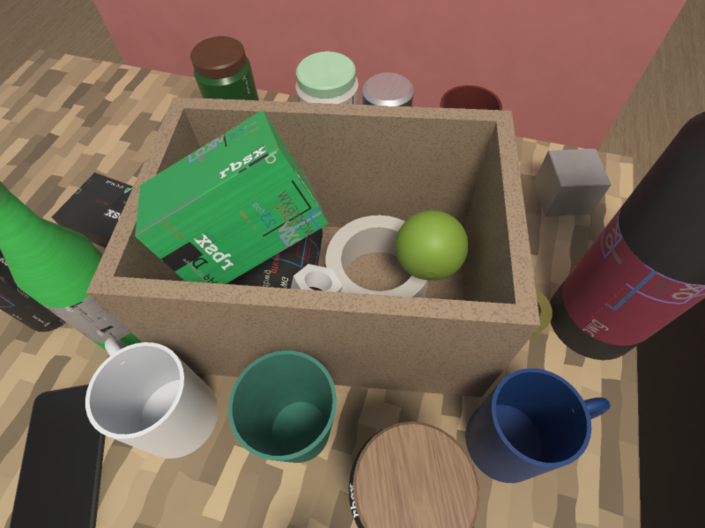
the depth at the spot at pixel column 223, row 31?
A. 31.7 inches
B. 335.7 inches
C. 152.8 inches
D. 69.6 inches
A
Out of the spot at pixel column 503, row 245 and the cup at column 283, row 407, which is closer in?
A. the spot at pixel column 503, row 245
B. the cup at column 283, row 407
A
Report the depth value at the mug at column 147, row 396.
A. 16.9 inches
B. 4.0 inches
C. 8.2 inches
A
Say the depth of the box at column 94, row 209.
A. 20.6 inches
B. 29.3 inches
A
